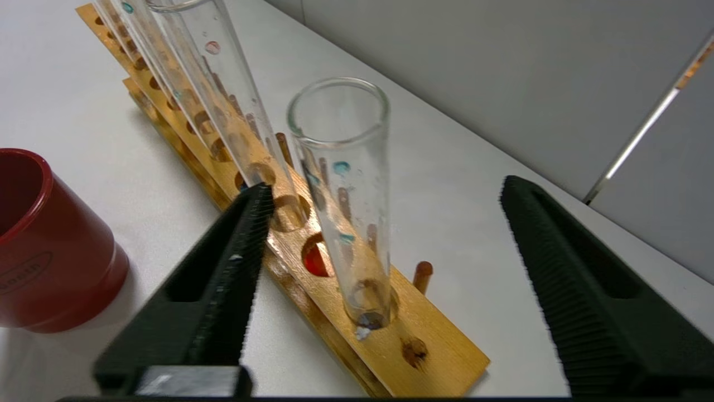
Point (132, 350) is 15.9 centimetres above the table.
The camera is 22.8 centimetres above the table.
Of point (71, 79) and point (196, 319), point (71, 79) is lower.
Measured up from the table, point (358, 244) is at 14.8 centimetres.
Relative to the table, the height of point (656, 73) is 11.1 centimetres.
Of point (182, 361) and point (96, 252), point (96, 252) is lower.
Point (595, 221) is 0.0 centimetres above the table.
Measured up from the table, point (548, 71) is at 8.5 centimetres.
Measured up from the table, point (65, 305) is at 2.8 centimetres.
